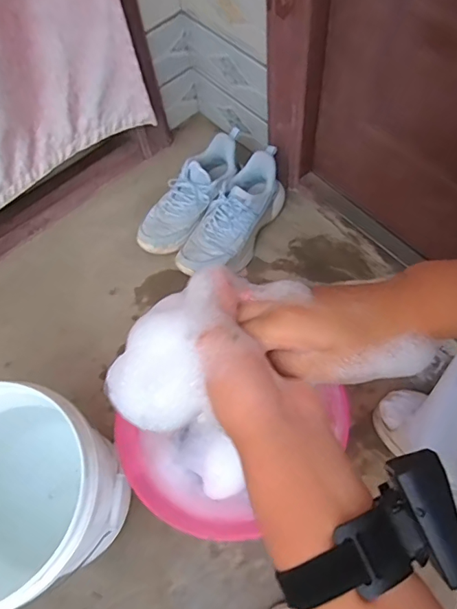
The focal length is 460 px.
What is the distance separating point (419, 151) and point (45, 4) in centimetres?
60.9

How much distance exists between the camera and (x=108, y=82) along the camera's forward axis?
84.8 cm

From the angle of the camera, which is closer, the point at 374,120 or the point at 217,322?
the point at 217,322

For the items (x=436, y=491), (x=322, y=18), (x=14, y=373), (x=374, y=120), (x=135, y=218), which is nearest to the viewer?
(x=436, y=491)

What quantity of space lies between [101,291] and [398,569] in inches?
30.87

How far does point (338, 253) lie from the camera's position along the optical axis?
92.4cm

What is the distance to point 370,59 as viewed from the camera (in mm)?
683

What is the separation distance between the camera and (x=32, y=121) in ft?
2.776

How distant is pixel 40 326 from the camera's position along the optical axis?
0.896 meters

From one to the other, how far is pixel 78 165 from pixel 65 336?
0.376 metres

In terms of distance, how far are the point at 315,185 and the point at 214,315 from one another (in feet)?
2.352

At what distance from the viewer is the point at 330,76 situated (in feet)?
2.511

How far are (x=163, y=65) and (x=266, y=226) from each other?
0.392m

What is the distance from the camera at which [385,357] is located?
0.288 metres

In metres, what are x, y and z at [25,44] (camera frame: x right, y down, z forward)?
(-0.313, -0.403, 0.748)

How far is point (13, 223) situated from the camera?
3.176 ft

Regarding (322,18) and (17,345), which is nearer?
(322,18)

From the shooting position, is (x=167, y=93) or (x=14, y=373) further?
(x=167, y=93)

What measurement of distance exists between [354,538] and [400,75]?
25.36 inches

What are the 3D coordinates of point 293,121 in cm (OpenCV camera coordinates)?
(11.6, -32.4, 83.1)

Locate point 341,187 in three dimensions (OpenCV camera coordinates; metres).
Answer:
(0.222, -0.227, 0.905)

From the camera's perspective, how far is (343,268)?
3.011 feet

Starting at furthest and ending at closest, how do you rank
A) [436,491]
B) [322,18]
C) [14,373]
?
[14,373] → [322,18] → [436,491]
